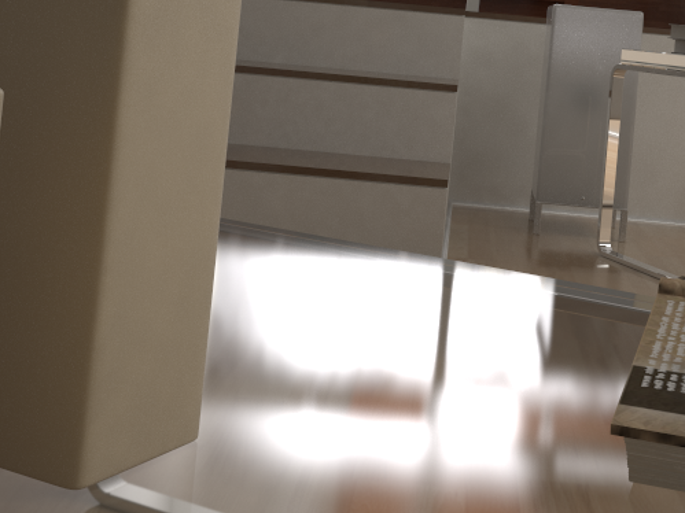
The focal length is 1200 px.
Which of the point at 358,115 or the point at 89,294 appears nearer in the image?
the point at 89,294

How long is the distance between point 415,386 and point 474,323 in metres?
0.13

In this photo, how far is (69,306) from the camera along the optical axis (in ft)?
1.40

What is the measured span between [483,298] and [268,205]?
1383 millimetres

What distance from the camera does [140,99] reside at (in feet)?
1.37

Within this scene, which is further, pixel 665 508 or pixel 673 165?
pixel 673 165

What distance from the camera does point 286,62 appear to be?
257 cm

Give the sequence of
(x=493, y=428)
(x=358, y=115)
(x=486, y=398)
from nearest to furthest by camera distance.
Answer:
(x=493, y=428) → (x=486, y=398) → (x=358, y=115)

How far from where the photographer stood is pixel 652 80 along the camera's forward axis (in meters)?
2.74

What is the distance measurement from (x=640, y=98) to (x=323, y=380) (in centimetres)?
232

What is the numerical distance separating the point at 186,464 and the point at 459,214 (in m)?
2.26

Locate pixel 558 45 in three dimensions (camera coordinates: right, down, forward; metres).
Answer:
(0.44, -0.42, 2.44)

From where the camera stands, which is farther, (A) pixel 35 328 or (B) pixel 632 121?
(B) pixel 632 121

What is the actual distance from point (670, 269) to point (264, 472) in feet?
6.21

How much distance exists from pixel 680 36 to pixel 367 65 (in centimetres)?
69

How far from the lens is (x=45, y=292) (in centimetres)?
43

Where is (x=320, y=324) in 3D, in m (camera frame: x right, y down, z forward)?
(-0.01, 0.03, 0.67)

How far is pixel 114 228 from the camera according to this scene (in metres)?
0.42

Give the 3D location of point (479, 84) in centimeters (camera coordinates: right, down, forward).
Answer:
(32, -39, 278)

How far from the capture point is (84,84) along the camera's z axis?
0.42m

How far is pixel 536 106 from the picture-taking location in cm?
278

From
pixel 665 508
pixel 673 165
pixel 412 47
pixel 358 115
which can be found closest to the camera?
pixel 665 508

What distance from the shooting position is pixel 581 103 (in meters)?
2.45
